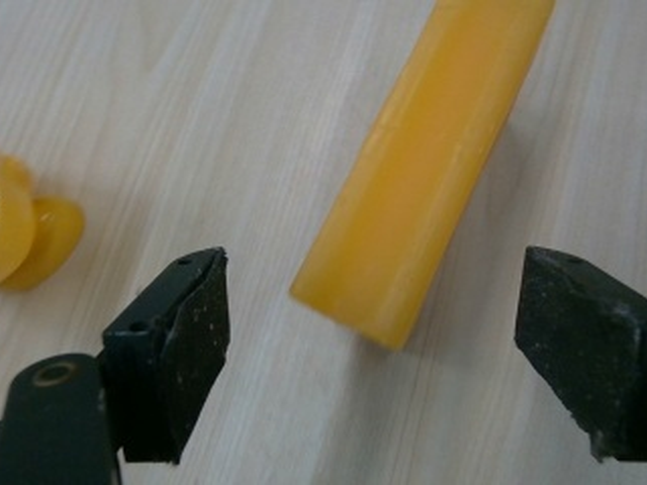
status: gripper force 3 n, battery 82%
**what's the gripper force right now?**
3 n

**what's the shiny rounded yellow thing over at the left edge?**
it's a small rounded yellow-orange object, maybe plastic, but it's partly cut off so i can't tell exactly what it is.

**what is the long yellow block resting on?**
a light wood-grain surface

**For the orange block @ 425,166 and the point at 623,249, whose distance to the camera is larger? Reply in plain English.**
Of the orange block @ 425,166 and the point at 623,249, the one farther from the camera is the point at 623,249.

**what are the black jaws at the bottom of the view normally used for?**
gripping and picking up objects

